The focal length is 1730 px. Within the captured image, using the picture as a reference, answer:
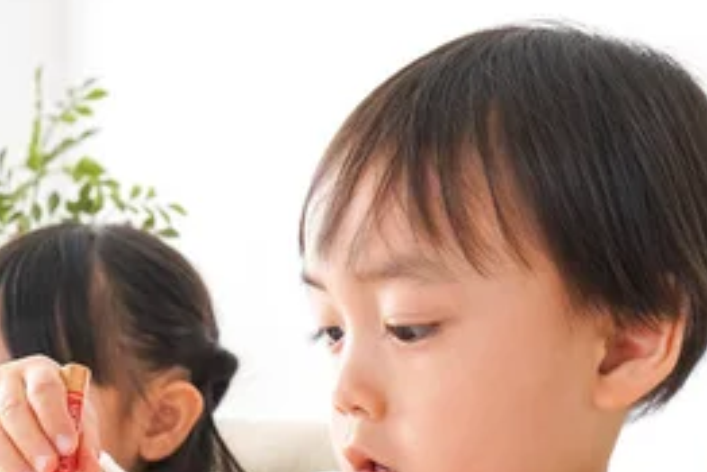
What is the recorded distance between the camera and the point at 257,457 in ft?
5.64

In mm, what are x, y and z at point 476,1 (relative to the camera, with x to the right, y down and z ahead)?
(195, -374, 2800)

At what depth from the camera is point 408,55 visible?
2.93 meters

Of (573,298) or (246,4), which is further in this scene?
(246,4)

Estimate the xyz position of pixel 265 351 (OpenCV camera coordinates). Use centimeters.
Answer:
(-16, 22, 322)

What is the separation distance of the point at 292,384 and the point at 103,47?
103 centimetres

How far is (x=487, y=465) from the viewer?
86 cm

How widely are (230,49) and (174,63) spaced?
0.20 meters

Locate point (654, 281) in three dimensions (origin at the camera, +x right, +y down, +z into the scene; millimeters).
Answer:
(156, 24, 908)

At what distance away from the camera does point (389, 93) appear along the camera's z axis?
0.95 metres

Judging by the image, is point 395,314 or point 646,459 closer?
point 395,314

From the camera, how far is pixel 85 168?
2.61 metres

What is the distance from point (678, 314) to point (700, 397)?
156cm

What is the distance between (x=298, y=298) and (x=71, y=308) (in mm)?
1566

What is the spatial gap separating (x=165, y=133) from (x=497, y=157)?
106 inches

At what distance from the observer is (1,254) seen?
1623 mm

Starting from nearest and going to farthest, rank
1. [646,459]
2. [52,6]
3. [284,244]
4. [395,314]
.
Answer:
[395,314] < [646,459] < [284,244] < [52,6]

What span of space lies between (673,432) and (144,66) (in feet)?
5.25

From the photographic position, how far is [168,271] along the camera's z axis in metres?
1.66

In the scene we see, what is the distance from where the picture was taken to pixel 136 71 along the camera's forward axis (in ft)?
12.0

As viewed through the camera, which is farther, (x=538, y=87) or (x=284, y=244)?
(x=284, y=244)

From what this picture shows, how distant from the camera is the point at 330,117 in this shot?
3096mm

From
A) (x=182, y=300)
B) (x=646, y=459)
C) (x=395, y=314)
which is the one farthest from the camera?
(x=646, y=459)
